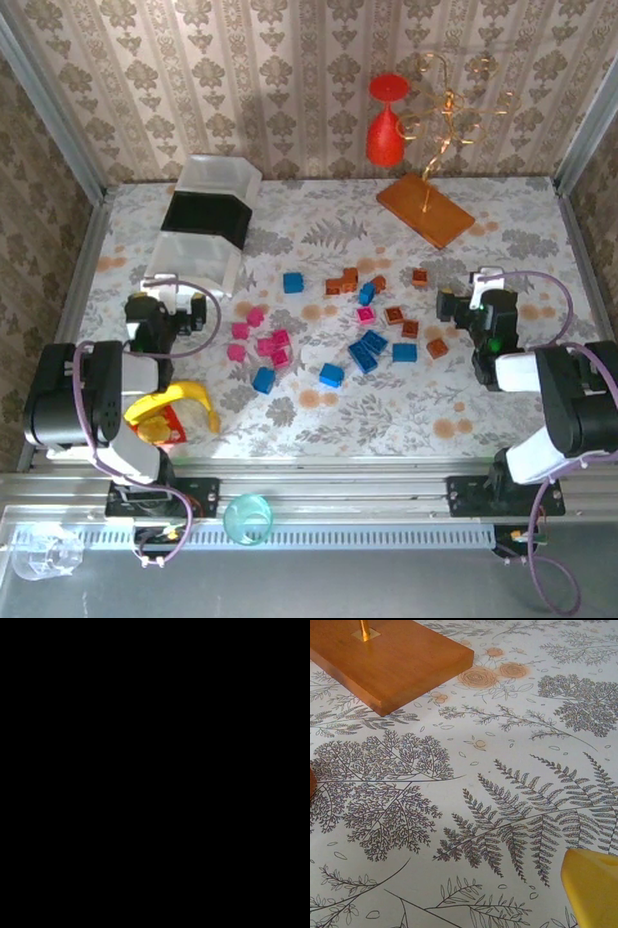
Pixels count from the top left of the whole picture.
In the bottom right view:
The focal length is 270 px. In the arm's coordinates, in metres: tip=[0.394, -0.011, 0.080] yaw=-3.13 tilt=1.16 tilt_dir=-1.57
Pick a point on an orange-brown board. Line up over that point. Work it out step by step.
Orange-brown board: pixel (375, 653)
Going straight down, the gripper lands at: (427, 911)
Error right in the image ~ -0.047 m
Error up in the image ~ 0.229 m
Image right, in the arm's axes = (cos(yaw), sin(yaw)) = (cos(-3.13), sin(-3.13)) = (-1.000, -0.012)
Image up, in the arm's axes = (-sin(yaw), cos(yaw)) = (0.012, -1.000)
Move = error right * image right + error up * image up = -0.047 * (-1.000, -0.012) + 0.229 * (0.012, -1.000) = (0.050, -0.228) m
Target = tip + move = (0.394, -0.011) + (0.050, -0.228) = (0.444, -0.239) m
Distance to move = sqrt(0.050**2 + (-0.228)**2) = 0.233 m
Already lined up (within 0.02 m)? 0.233 >= 0.02, so no
